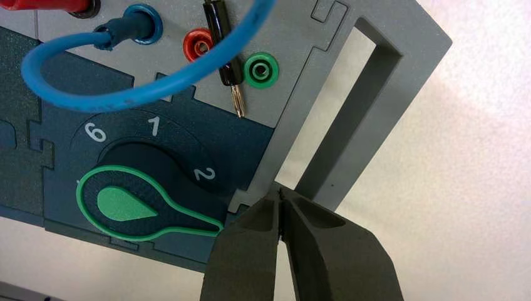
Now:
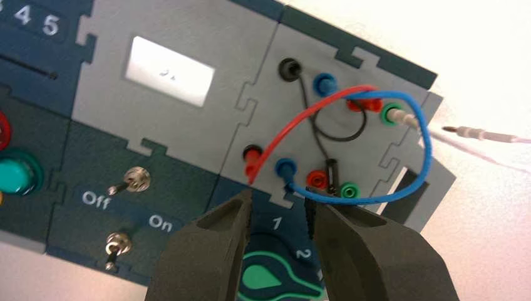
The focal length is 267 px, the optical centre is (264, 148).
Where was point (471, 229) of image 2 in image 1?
[513, 177]
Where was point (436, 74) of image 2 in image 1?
out of view
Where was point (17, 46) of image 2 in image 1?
out of view
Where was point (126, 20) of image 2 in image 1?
out of view
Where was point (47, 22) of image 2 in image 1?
out of view
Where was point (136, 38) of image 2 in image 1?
out of view
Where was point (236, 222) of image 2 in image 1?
on the gripper
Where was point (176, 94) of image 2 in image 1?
out of view
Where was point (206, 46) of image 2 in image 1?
out of view
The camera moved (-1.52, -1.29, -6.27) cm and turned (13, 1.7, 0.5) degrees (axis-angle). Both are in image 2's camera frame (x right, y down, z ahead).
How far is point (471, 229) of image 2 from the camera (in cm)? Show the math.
Same point in image 1: (513, 177)
Lens distortion: small
Without the rotation = (513, 177) rotated by (-13, -1.7, -0.5) degrees = (511, 237)
Shift in x = 511 - 471 = 40 px
Pixels from centre = 511 - 264 = 247 px
Depth = (focal length · move right - pixels from centre · move ahead) / shift = (267 · (-1.52) - 247 · (-6.27)) / 40 = (-405.84 - (-1548.69)) / 40 = 1142.85 / 40 = 28.6 cm
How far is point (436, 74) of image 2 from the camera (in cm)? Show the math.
Same point in image 1: out of view, so can't triangulate
Estimated depth ≈ 15.6 cm
